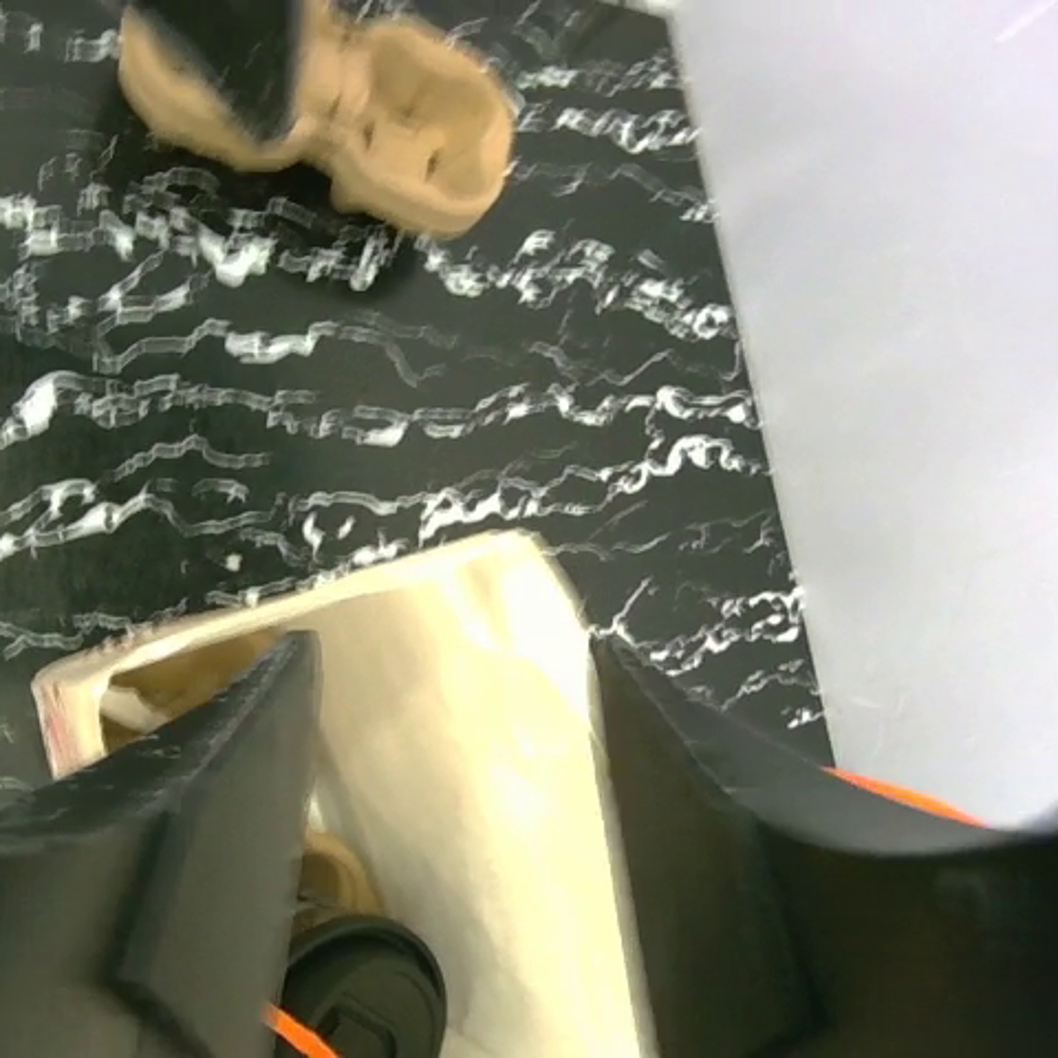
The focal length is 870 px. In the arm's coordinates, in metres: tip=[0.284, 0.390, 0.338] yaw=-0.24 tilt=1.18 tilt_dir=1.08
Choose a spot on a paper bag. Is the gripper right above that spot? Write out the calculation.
Paper bag: pixel (461, 761)
Spot straight below the gripper: (115, 717)
Gap right in the picture ≈ 0.086 m
Gap up in the picture ≈ -0.020 m
Picture right, in the arm's axes = (cos(yaw), sin(yaw)) = (cos(-0.24), sin(-0.24)) = (0.971, -0.238)
Picture up, in the arm's axes = (-sin(yaw), cos(yaw)) = (0.238, 0.971)
Move = gap right × picture right + gap up × picture up = 0.086 × (0.971, -0.238) + (-0.020) × (0.238, 0.971) = (0.079, -0.040) m
Target = tip + move = (0.284, 0.390) + (0.079, -0.040) = (0.363, 0.350) m
Length of the move = √(0.079² + (-0.040)²) = 0.089 m
Lined up (within 0.02 m)? 0.089 ≥ 0.02, so no
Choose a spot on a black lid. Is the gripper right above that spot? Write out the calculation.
Black lid: pixel (362, 986)
Spot straight below the gripper: (115, 717)
Gap right in the picture ≈ 0.075 m
Gap up in the picture ≈ -0.103 m
Picture right, in the arm's axes = (cos(yaw), sin(yaw)) = (cos(-0.24), sin(-0.24)) = (0.971, -0.238)
Picture up, in the arm's axes = (-sin(yaw), cos(yaw)) = (0.238, 0.971)
Move = gap right × picture right + gap up × picture up = 0.075 × (0.971, -0.238) + (-0.103) × (0.238, 0.971) = (0.048, -0.118) m
Target = tip + move = (0.284, 0.390) + (0.048, -0.118) = (0.332, 0.272) m
Length of the move = √(0.048² + (-0.118)²) = 0.127 m
Lined up (within 0.02 m)? 0.127 ≥ 0.02, so no
